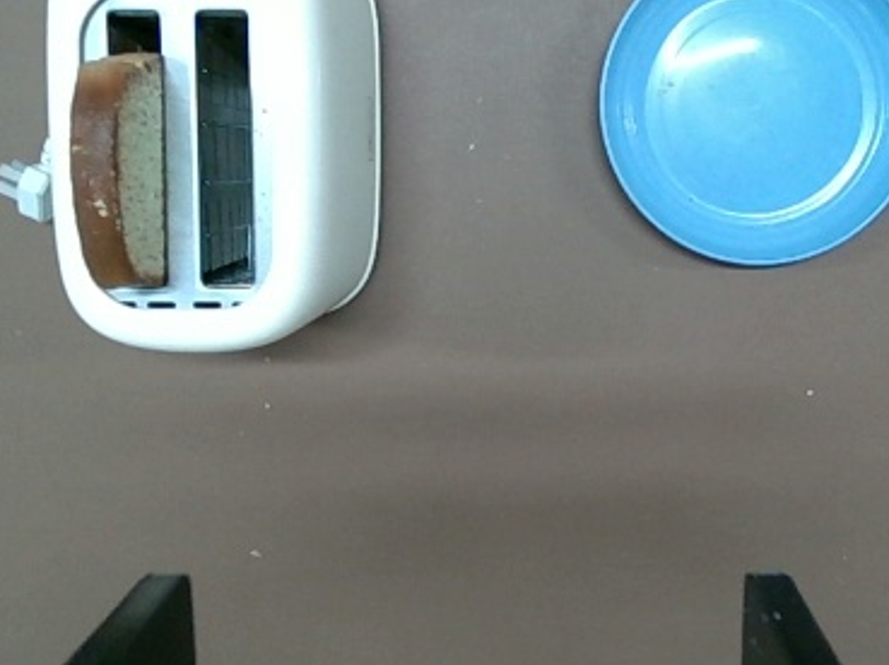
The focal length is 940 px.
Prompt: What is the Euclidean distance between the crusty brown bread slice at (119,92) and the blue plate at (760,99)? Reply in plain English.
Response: approx 370mm

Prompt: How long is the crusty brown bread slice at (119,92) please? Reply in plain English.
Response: Roughly 98mm.

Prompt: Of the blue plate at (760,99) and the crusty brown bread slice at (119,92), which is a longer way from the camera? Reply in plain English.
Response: The blue plate is deeper.

